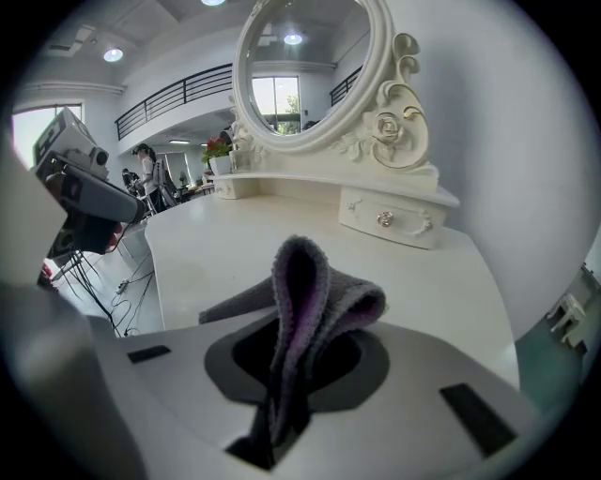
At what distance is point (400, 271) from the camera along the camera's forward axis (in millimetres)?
160

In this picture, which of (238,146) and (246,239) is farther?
(238,146)

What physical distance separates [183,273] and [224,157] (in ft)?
1.572

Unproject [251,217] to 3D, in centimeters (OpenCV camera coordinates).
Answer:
(-11.8, -4.9, 33.3)

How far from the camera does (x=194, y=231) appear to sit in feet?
0.948

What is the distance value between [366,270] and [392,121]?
0.941 ft

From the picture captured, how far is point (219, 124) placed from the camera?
3.255 metres

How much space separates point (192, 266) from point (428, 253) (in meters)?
0.375

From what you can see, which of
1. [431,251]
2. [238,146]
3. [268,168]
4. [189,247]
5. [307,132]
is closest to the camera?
[431,251]

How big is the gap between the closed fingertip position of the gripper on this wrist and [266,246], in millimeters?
135

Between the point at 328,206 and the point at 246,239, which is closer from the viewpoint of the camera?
the point at 246,239

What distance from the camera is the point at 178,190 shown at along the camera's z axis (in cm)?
263.9

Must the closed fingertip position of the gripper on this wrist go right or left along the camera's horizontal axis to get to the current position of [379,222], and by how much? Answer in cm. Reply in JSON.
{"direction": "right", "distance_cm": 13.1}

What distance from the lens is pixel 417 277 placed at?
148 mm

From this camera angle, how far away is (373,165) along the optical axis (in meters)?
0.274

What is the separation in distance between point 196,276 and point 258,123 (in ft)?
1.646

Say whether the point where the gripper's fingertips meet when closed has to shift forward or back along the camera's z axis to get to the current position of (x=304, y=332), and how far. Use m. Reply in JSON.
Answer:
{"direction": "back", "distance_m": 0.053}

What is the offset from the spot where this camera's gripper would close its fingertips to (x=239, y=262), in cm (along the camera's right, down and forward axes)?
(-8.0, -1.7, 8.9)

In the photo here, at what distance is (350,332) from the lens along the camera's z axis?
6.3 centimetres

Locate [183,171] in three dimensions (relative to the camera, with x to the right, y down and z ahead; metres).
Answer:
(-3.811, -2.172, 3.640)

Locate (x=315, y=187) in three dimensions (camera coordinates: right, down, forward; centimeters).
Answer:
(4.7, -14.2, 39.4)

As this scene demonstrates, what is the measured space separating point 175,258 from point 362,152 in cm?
43.7

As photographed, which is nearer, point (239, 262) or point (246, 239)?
point (239, 262)

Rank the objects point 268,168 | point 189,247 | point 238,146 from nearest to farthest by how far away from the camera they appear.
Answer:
point 189,247
point 238,146
point 268,168

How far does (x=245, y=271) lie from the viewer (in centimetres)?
18.0

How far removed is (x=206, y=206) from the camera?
44.5cm

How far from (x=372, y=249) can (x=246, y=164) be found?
444 mm
